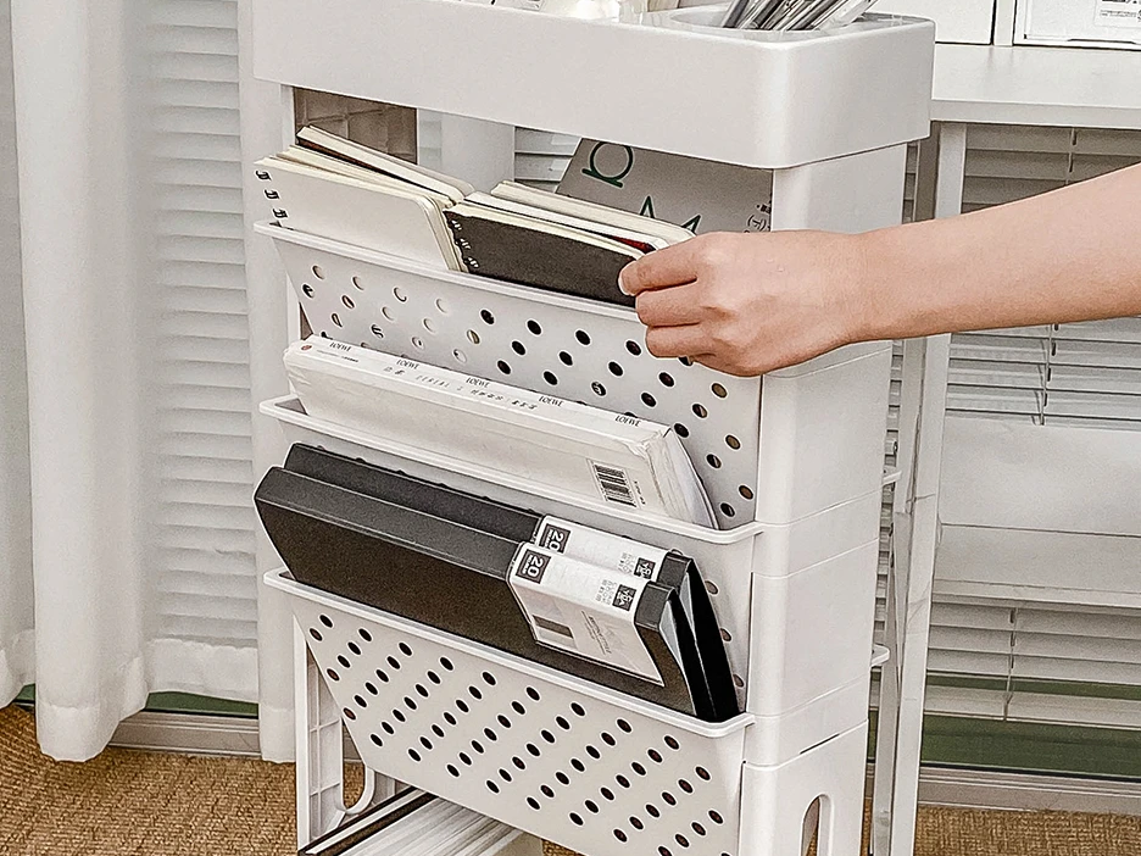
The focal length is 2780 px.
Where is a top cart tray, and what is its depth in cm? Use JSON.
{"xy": [600, 70], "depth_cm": 142.0}
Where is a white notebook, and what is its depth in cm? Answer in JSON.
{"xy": [501, 429], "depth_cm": 148.5}
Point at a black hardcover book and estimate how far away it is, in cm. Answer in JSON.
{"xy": [457, 572], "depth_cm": 150.8}
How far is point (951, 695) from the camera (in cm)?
229.1
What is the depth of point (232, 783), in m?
2.280
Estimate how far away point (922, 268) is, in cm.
133.8
